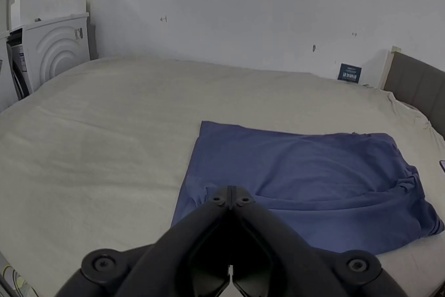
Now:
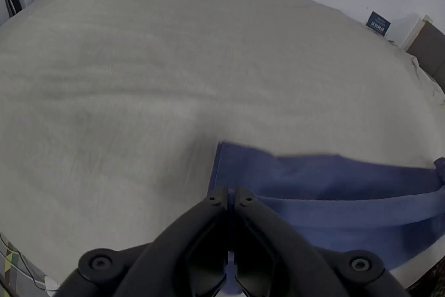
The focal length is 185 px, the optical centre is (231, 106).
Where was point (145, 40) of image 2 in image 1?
[128, 142]
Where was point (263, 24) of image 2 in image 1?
[225, 115]
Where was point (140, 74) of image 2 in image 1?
[124, 171]
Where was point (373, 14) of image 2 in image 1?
[343, 66]
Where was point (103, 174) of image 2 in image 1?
[100, 238]
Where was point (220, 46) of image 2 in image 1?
[184, 144]
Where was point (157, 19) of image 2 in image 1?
[138, 122]
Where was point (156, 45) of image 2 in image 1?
[137, 147]
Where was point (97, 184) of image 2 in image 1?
[96, 244]
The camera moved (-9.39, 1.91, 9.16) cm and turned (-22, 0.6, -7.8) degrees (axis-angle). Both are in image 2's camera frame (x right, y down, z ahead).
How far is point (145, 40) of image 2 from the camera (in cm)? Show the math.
Same point in image 1: (128, 142)
Lens distortion: too large to triangulate
Depth by eye ≈ 30.2 cm
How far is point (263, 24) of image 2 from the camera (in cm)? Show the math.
Same point in image 1: (225, 115)
Lens distortion: too large to triangulate
Depth by eye ≈ 43.0 cm
